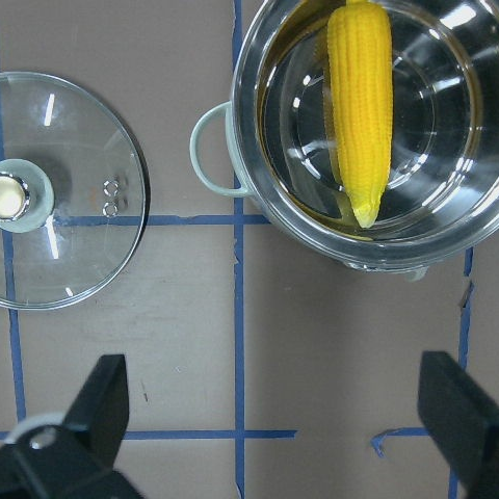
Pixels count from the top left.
The corn, left or right of the fingertips, and how much? A rough figure will do.
84 mm right
What forward distance along the gripper's pointing direction separates the fingertips from the corn? A rough figure will do.
267 mm
What vertical jog, in the gripper frame, puts the fingertips in line with the corn? A rough figure will do.
104 mm up
